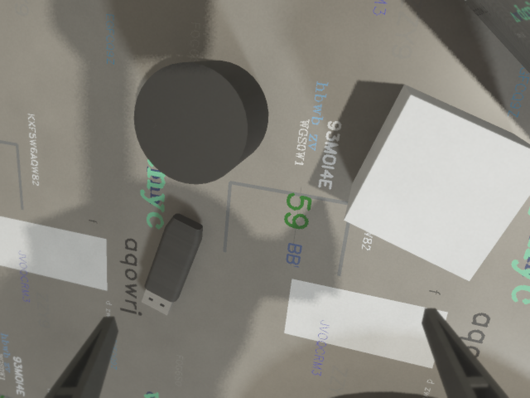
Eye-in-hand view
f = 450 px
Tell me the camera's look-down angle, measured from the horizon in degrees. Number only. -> 67
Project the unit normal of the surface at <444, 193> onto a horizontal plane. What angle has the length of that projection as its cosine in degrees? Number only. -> 90
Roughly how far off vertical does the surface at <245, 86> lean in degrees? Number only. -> 0
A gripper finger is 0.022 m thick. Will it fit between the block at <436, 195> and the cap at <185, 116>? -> yes
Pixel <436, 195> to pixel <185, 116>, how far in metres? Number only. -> 0.085
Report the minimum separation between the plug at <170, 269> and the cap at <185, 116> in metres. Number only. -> 0.028
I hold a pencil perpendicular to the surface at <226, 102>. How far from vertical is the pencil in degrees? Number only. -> 0
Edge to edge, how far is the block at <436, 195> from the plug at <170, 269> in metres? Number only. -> 0.068
